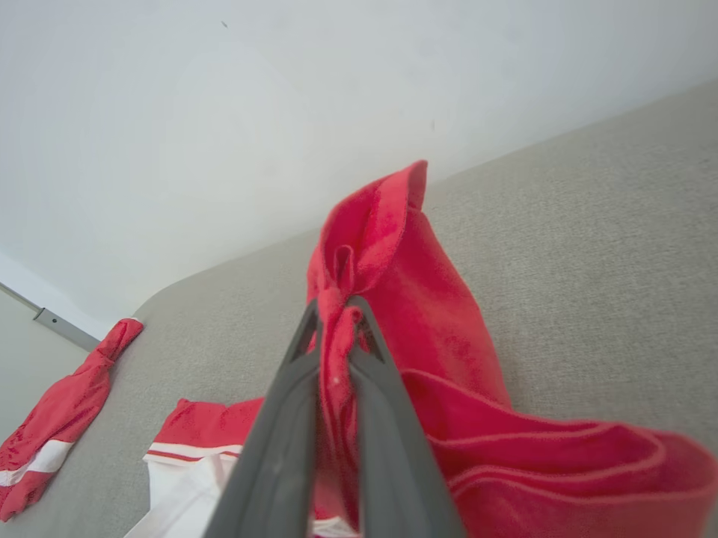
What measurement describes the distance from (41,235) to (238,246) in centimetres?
52.8

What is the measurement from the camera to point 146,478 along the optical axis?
302 mm

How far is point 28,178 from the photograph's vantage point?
72.8cm

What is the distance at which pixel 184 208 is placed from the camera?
2.304ft

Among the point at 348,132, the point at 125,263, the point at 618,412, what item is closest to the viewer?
the point at 618,412

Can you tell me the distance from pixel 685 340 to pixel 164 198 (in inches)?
30.08

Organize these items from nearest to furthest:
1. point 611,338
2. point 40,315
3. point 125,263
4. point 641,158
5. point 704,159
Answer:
point 611,338 → point 704,159 → point 641,158 → point 125,263 → point 40,315

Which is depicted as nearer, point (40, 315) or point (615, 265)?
point (615, 265)

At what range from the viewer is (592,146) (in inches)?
11.93

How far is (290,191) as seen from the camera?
630mm

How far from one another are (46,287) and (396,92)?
112.3cm

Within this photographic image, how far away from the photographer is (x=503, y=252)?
26.8cm

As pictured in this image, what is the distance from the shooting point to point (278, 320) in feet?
1.154

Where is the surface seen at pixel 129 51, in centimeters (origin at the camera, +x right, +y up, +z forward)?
(-32.5, 30.9, 51.8)

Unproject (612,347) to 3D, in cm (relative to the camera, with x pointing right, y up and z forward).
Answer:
(13.0, -4.0, 18.5)

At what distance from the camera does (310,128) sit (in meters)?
0.547

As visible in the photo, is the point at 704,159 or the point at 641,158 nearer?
the point at 704,159

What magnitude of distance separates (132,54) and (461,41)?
1.478 ft

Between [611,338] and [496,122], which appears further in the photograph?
[496,122]

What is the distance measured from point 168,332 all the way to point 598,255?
481 mm

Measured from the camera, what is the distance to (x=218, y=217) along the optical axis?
0.705 metres

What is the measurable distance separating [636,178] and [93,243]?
0.997 m

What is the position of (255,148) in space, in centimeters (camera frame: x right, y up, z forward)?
(-16.5, 19.1, 58.6)
